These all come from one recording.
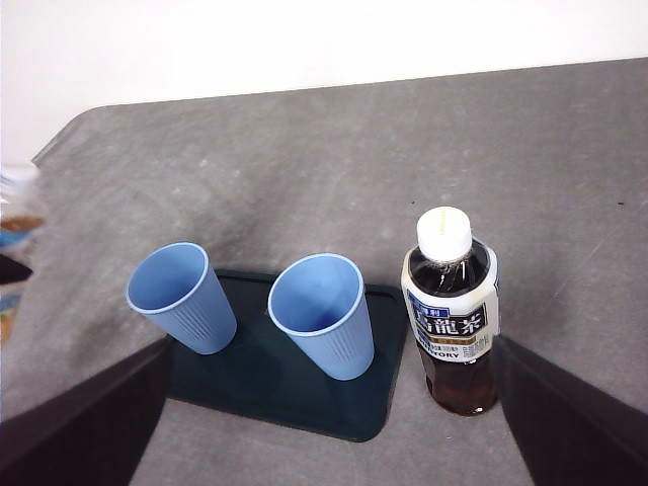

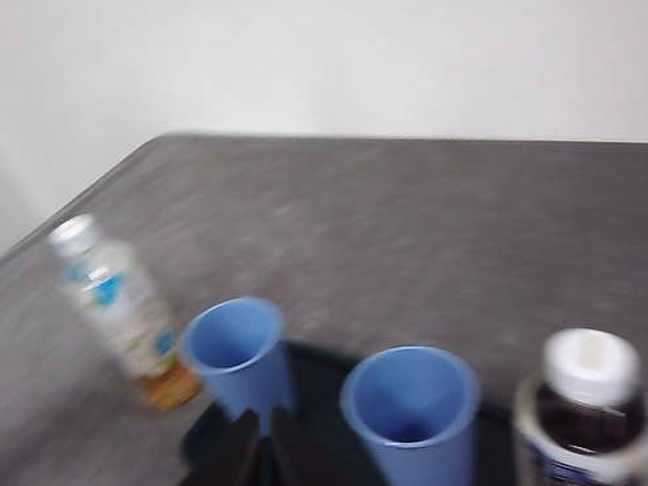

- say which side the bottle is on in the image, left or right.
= left
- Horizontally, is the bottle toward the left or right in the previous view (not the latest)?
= right
